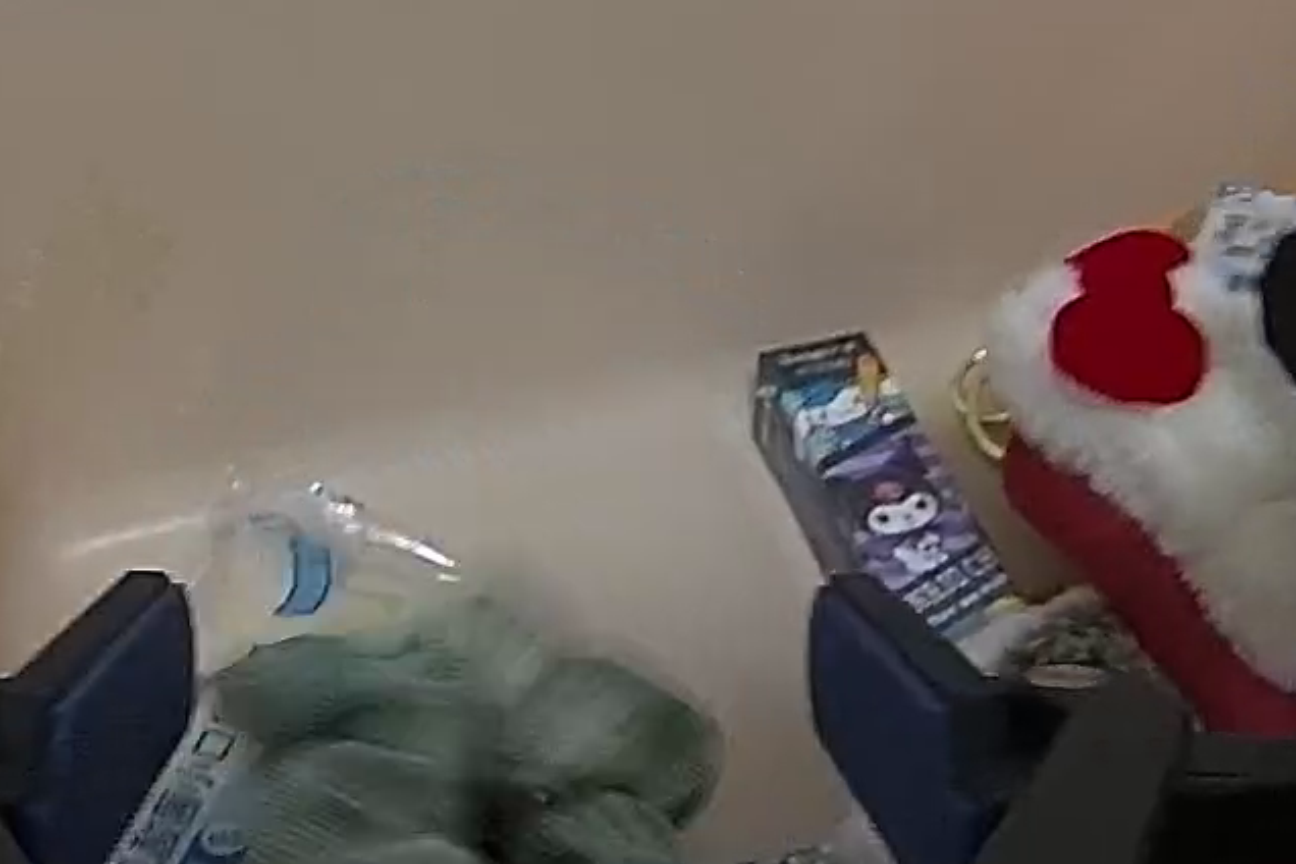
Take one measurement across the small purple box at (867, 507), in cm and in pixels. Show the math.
Real size ≈ 3.1 cm
Edge pixels: (806, 541), (946, 464)
Size in pixels = √((946 - 806)² + (541 - 464)²) = 160 px
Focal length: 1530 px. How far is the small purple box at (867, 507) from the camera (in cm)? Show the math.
Depth = focal length · real size / size in pixels = 1530 · 3.1 / 160 = 29.6 cm
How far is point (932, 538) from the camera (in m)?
0.270
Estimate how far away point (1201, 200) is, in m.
0.310
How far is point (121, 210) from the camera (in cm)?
26.6
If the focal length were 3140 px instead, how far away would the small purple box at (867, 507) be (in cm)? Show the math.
Depth = focal length · real size / size in pixels = 3140 · 3.1 / 160 = 60.8 cm
